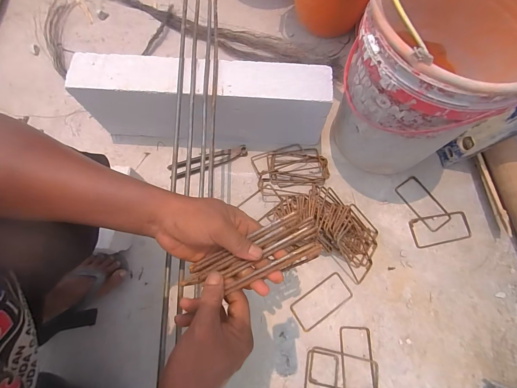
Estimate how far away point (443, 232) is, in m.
0.729
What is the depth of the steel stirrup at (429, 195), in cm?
75.5
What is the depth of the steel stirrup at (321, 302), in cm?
67.4
